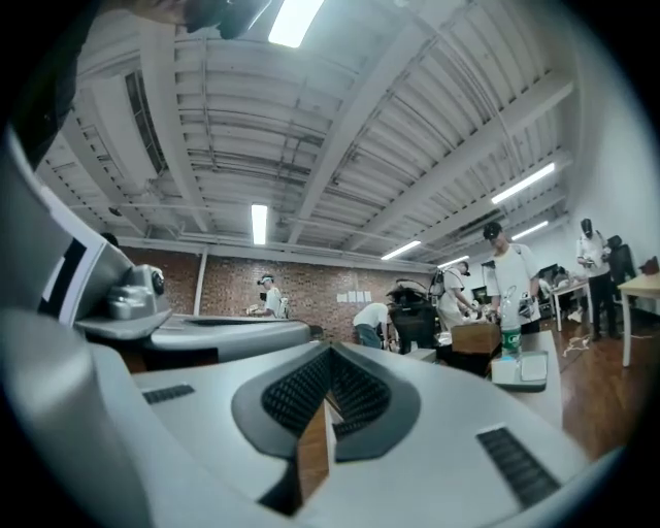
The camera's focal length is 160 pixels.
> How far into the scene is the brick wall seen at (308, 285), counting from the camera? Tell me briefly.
378 cm from the camera.
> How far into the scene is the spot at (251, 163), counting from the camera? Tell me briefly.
176 cm from the camera.
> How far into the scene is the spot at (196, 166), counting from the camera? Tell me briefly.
158 cm from the camera.
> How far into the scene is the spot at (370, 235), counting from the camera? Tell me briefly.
322 cm from the camera.
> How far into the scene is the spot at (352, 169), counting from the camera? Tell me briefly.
203 cm from the camera.
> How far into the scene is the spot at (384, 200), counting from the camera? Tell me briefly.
269 cm from the camera.
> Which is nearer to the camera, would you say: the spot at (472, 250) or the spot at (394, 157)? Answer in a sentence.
The spot at (394, 157) is nearer the lens.
